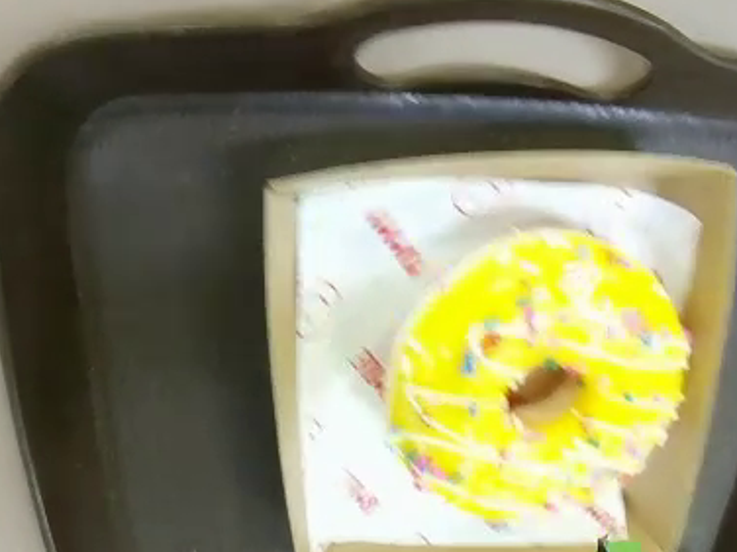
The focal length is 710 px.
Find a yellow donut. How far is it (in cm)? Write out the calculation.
Pixel: (540, 367)
Opposite edges: (403, 454), (667, 300)
Size in the image = sqrt((667 - 403)^2 + (454 - 300)^2) = 306 px
Physical size ≈ 9.4 cm
Distance from the camera = focal length * physical size / size in the image = 710 * 9.4 / 306 = 21.8 cm
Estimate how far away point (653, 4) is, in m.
0.197
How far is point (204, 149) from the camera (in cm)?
19.5
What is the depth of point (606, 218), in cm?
21.1
